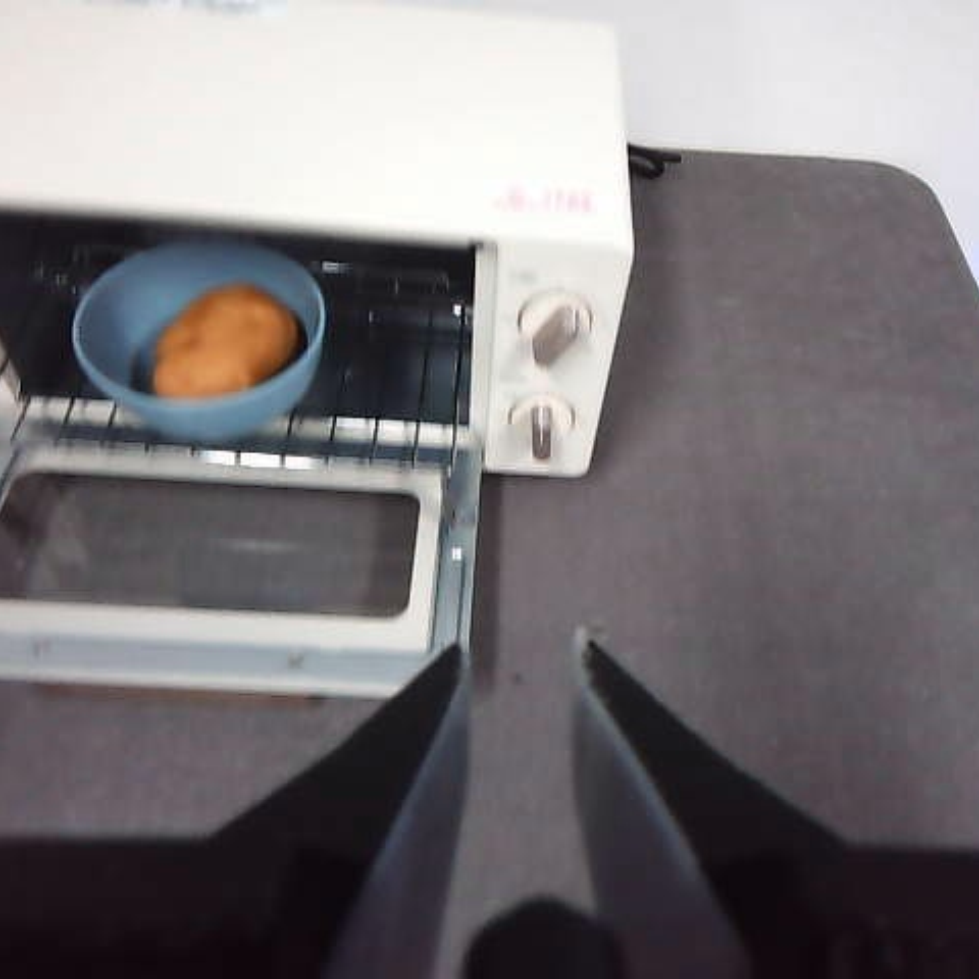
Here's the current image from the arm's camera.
Prompt: Estimate the potato's real width, not how big it looks in the image.
[A] 2.1 cm
[B] 7.4 cm
[C] 4.0 cm
[D] 1.2 cm
Response: B

Prompt: What is the depth value of the potato?
[A] 25.8 cm
[B] 46.5 cm
Response: B

Prompt: Please report the distance between the lens and the bowl.
[A] 95.2 cm
[B] 47.9 cm
Response: B

